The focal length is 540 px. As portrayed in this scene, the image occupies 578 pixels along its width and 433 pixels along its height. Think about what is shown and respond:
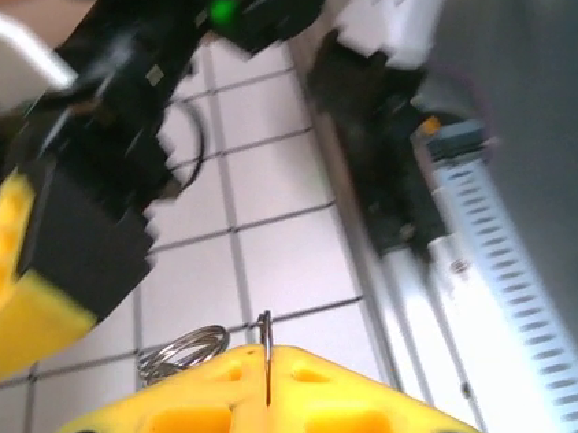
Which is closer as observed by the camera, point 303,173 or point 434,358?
point 434,358

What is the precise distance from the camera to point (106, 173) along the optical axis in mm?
199

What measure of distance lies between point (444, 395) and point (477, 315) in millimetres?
69

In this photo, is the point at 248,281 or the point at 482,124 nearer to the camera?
the point at 248,281

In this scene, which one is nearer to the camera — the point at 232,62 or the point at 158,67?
the point at 158,67

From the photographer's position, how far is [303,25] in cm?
28.0

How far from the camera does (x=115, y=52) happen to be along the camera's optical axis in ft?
0.738

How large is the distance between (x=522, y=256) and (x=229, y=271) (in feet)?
0.830

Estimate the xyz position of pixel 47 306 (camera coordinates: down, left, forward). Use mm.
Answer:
(28, 75, 166)

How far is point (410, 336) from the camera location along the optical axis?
0.446 m

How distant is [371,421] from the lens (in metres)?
0.074

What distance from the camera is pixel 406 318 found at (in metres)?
0.454

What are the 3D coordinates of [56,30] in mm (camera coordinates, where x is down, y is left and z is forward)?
(-251, 315, 698)

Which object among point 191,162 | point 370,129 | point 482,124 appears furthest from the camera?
point 191,162

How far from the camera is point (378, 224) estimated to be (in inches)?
19.47

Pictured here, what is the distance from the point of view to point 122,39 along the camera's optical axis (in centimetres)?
23.1

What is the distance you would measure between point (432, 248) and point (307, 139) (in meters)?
0.178

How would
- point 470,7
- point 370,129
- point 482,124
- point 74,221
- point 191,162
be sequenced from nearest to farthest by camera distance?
point 74,221 < point 370,129 < point 482,124 < point 191,162 < point 470,7

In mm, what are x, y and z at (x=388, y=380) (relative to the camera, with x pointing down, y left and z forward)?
(125, -76, 432)

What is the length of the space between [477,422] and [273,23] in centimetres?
31.7

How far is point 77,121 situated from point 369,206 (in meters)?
0.354

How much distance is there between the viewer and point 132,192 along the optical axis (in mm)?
207

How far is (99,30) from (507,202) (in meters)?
0.389
